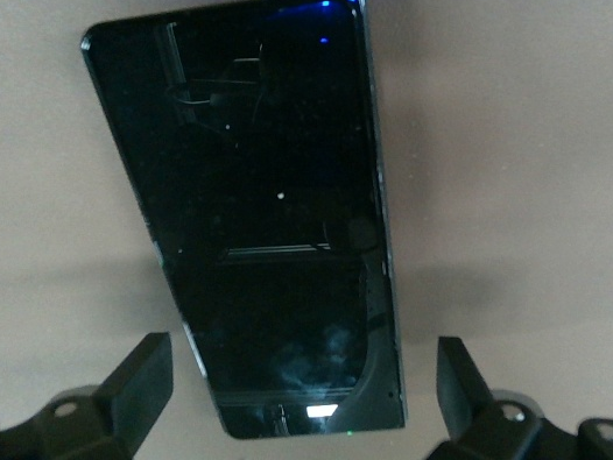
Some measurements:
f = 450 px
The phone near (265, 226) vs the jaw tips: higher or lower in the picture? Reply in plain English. The phone near (265, 226) is higher in the picture.
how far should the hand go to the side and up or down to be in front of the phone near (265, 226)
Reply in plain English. Translate 10 millimetres left and 51 millimetres up.
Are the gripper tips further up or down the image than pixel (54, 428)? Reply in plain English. The gripper tips are further up in the image.
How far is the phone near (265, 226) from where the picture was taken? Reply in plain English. The phone near (265, 226) sits about 126 millimetres away.
